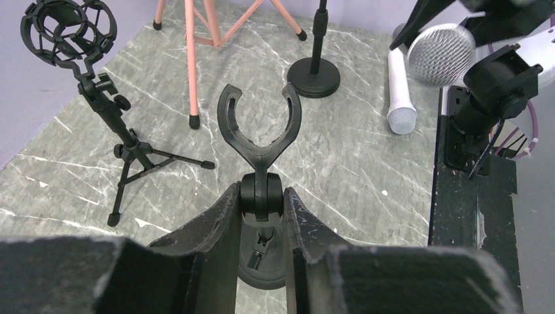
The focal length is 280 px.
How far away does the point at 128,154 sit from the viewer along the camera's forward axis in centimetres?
40.4

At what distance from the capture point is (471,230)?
1.381 ft

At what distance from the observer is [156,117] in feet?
1.789

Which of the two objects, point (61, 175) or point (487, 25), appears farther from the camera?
point (61, 175)

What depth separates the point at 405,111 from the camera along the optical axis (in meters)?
0.491

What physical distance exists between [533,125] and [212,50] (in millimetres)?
666

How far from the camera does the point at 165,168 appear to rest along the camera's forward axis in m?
0.485

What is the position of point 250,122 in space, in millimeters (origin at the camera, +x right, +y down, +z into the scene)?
(-50, -68, 536)

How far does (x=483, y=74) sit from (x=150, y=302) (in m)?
0.515

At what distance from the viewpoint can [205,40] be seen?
1.846 ft

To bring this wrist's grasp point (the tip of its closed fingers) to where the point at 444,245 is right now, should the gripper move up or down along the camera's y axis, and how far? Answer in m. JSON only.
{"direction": "down", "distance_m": 0.110}

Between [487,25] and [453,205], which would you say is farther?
[453,205]

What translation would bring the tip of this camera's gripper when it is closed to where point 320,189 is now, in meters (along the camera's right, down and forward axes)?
(0.077, 0.033, 0.313)

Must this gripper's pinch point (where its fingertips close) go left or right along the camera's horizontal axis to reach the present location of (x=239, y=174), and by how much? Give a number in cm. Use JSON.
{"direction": "left", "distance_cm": 5.6}

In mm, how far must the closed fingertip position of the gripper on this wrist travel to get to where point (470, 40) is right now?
221

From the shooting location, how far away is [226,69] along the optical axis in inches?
24.22

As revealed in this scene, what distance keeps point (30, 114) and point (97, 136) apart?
12.2 centimetres

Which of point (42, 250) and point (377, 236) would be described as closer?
point (42, 250)

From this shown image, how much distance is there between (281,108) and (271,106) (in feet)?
0.066

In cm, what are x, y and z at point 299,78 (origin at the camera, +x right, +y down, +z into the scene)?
(4.6, -16.3, 57.7)

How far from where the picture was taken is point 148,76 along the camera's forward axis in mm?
605

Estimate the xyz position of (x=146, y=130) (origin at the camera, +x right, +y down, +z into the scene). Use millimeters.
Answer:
(-245, -53, 529)

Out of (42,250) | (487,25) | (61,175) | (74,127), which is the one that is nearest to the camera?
(42,250)

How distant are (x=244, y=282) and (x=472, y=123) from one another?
21.00 inches

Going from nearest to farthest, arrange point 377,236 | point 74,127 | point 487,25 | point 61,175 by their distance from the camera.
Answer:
point 487,25 → point 377,236 → point 61,175 → point 74,127

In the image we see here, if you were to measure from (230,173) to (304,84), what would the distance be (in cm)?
23.8

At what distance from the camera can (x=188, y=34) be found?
459 millimetres
